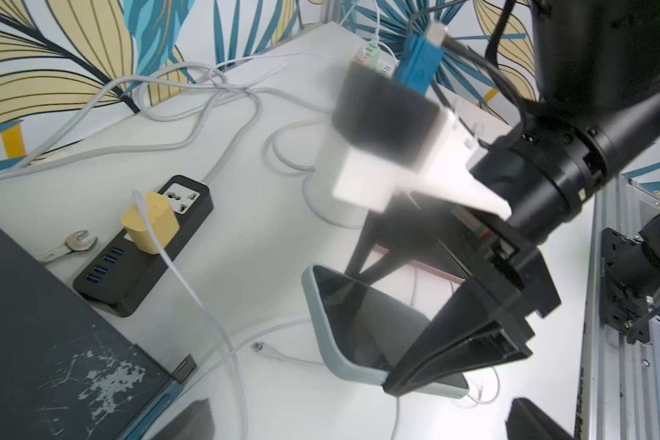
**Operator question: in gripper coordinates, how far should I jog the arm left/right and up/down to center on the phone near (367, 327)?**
5 millimetres to the right, then 44 millimetres down

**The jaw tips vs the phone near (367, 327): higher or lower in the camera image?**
lower

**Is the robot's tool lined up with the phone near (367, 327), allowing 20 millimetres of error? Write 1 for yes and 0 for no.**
0

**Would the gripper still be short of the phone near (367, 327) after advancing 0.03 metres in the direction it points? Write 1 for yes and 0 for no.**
1

